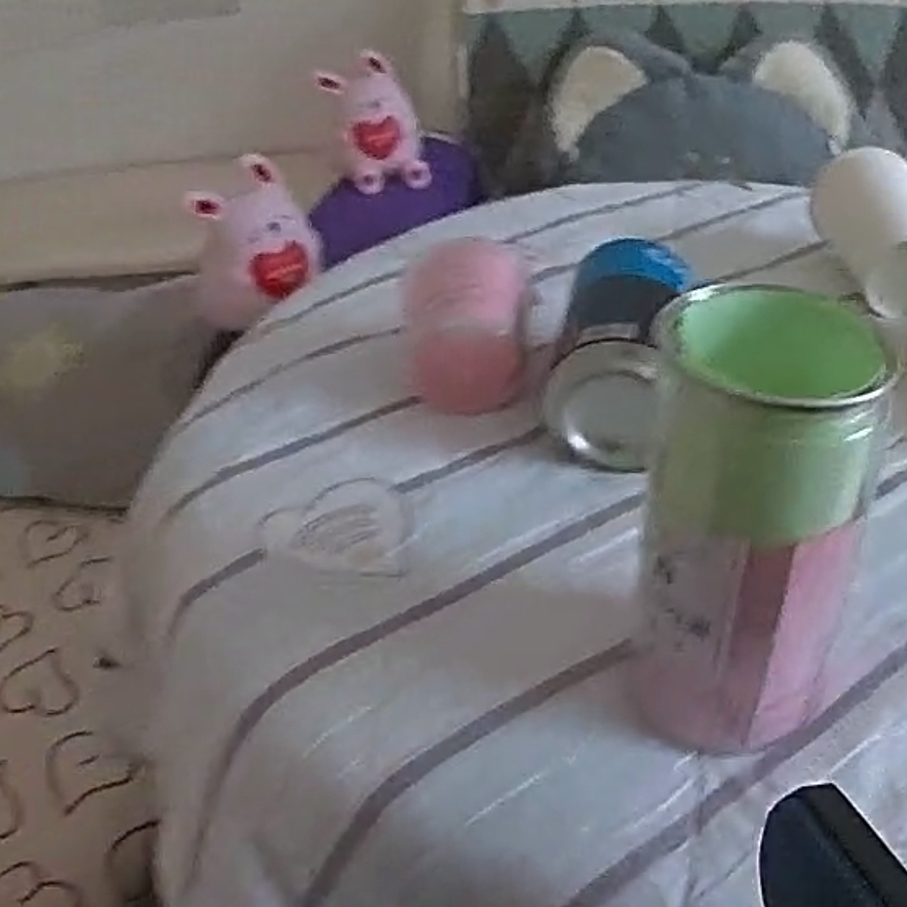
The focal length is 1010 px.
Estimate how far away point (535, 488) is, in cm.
41.3
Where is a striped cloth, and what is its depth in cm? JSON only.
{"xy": [446, 884], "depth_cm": 30.2}
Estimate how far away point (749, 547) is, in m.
0.25
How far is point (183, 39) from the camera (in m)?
1.52
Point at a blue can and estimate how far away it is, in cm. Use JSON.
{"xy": [601, 398], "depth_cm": 39.9}
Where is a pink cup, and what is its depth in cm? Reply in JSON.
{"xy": [464, 287], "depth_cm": 45.4}
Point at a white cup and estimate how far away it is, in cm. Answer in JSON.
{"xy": [871, 214], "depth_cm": 47.4}
